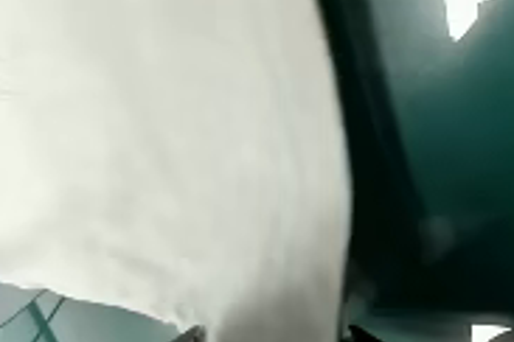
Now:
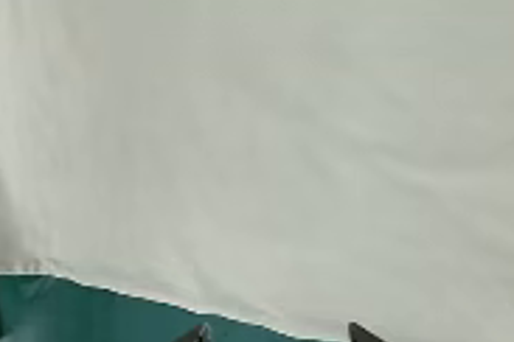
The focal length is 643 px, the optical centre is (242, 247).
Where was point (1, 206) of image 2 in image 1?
out of view
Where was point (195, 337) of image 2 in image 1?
on the gripper
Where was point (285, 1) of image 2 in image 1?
out of view
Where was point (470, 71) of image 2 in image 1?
out of view
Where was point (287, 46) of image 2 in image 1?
out of view
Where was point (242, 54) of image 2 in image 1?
out of view
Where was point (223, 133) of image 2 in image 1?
out of view
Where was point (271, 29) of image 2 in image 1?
out of view
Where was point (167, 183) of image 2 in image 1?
out of view
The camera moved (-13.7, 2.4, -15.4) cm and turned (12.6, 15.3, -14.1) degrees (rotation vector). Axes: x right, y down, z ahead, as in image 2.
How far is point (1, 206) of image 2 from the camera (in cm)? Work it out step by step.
In image 1: out of view, so can't triangulate
Estimated depth ≈ 44.4 cm
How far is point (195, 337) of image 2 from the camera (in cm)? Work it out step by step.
In image 1: it moves with the camera, so can't triangulate
Estimated depth ≈ 15.7 cm
